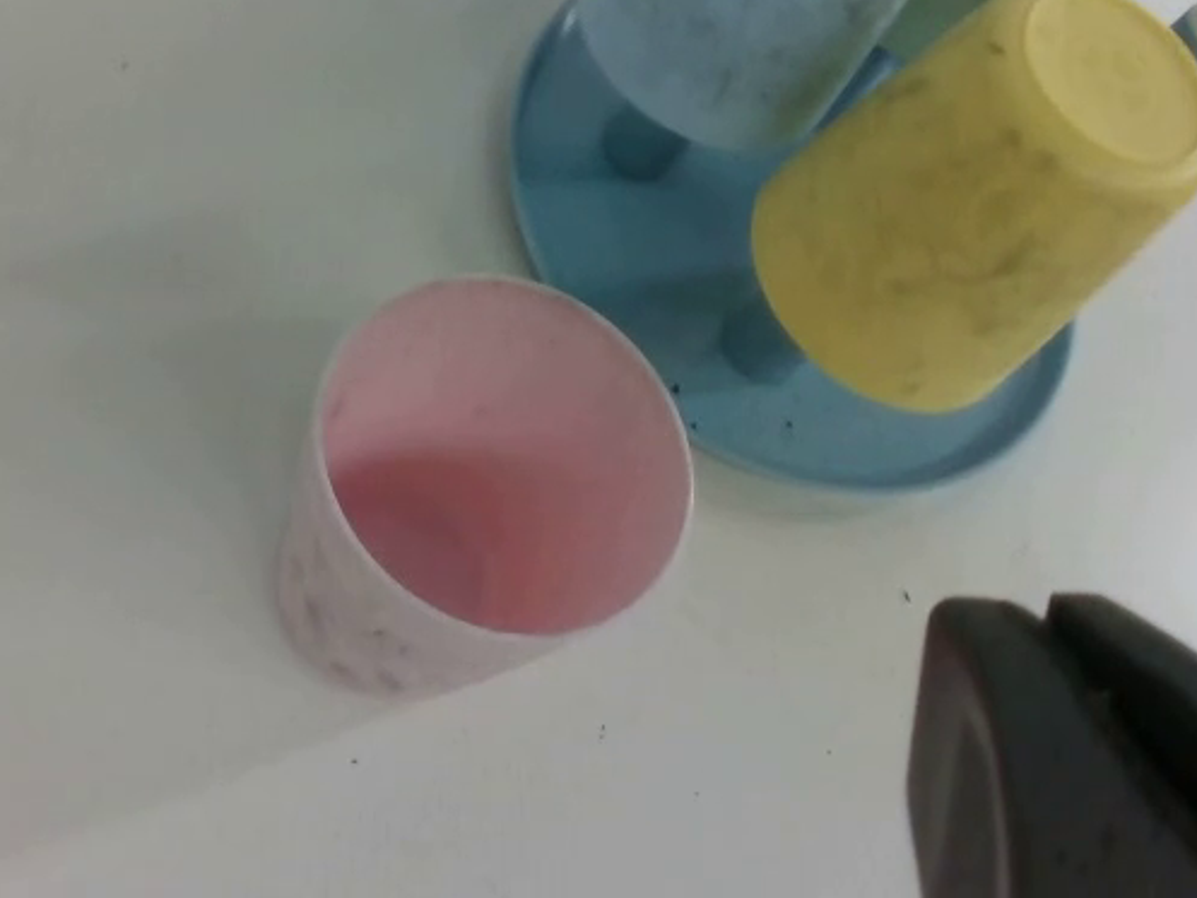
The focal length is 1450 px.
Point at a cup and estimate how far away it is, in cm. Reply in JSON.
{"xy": [497, 489], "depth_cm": 35.6}
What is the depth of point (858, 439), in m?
0.432
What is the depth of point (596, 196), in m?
0.449
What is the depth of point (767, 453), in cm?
41.9
